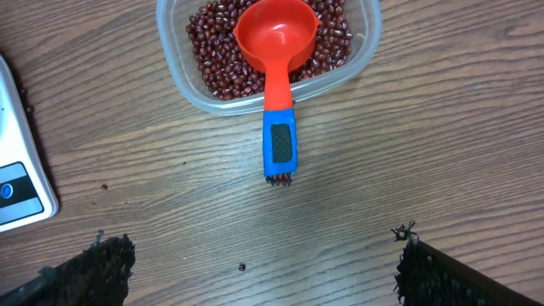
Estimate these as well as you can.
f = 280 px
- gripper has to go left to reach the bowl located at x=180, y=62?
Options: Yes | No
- Yes
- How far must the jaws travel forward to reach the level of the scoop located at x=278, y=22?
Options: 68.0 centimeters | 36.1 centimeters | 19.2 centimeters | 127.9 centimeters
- 19.2 centimeters
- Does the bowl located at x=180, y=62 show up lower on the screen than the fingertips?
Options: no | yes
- no
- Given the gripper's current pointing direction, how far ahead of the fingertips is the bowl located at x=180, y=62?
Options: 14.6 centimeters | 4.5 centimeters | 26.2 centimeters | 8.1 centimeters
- 14.6 centimeters
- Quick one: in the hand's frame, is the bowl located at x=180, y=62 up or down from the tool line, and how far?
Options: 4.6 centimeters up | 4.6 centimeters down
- 4.6 centimeters up
